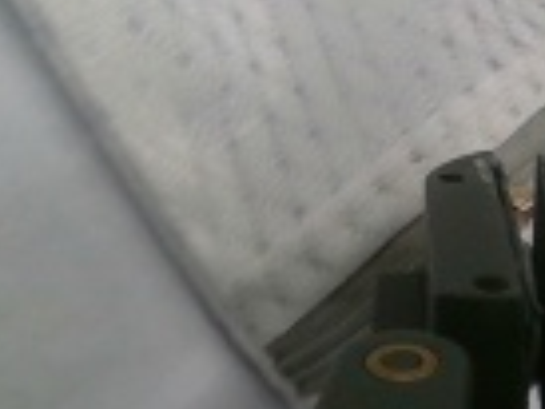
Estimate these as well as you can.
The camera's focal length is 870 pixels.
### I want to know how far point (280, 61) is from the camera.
5.3 inches

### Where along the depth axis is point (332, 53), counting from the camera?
5.5 inches

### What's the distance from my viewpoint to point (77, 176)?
4.8 inches

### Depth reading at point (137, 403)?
4.7 inches

